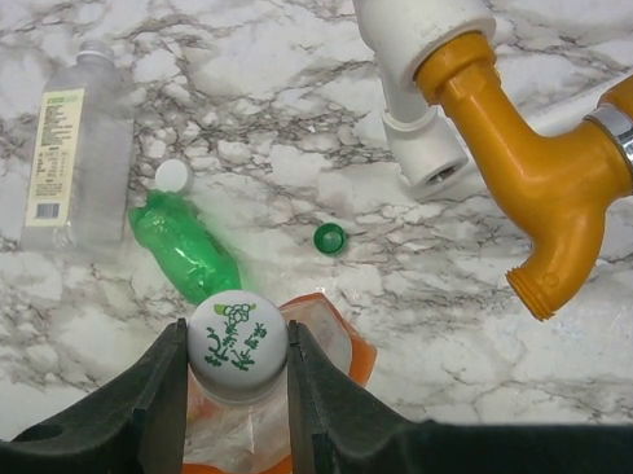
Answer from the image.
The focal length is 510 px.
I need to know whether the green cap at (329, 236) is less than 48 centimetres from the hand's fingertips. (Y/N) Y
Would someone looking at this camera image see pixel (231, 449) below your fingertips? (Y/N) Y
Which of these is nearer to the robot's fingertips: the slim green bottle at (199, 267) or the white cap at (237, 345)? white cap
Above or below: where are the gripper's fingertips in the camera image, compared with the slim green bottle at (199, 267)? below
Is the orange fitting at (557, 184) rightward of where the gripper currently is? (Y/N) Y
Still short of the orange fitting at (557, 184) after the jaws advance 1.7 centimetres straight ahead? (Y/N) Y
